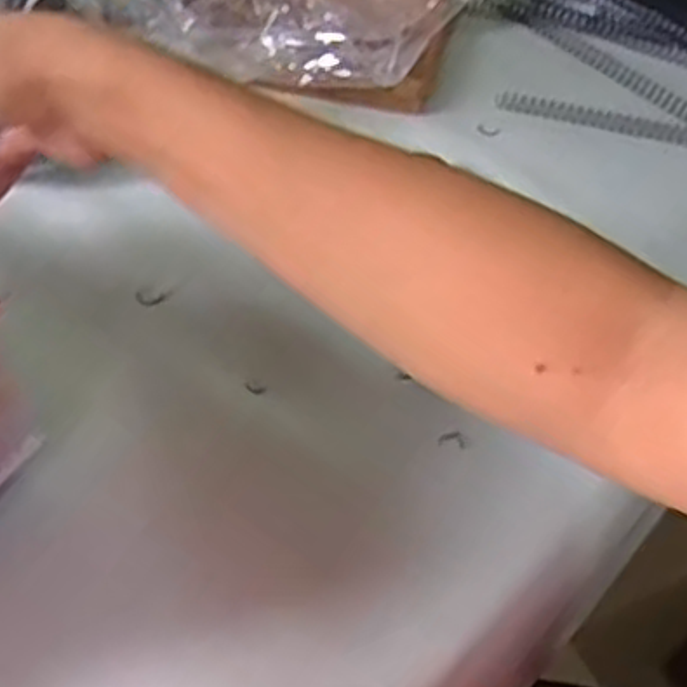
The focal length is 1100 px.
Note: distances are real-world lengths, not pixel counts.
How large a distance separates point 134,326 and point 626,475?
301 millimetres

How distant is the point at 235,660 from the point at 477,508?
131 mm

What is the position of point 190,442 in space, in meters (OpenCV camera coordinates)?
(-0.072, 0.047, 0.530)

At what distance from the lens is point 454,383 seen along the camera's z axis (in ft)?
1.22

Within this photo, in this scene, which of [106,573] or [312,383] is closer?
[106,573]

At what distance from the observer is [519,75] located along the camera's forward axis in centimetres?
69.6

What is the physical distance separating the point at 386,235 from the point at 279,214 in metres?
0.04

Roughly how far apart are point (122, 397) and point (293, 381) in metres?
0.08

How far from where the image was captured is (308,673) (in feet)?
1.50

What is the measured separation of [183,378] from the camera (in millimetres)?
553

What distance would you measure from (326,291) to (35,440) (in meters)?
0.18

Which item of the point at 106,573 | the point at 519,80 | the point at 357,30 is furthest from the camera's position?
the point at 519,80

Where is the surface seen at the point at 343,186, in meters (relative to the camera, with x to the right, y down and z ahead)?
(0.000, -0.052, 0.366)

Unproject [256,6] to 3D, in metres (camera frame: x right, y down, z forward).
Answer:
(-0.047, -0.184, 0.603)

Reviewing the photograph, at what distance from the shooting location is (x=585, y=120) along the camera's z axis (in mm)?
676

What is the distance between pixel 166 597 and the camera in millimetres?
473

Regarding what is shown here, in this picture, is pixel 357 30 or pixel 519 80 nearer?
pixel 357 30

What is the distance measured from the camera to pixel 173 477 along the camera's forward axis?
0.51 m

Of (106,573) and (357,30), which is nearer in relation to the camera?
(106,573)

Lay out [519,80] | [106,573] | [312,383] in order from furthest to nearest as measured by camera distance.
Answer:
[519,80] → [312,383] → [106,573]

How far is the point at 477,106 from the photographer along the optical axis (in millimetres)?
684

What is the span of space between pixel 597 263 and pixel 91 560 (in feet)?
0.85

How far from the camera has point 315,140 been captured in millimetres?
371
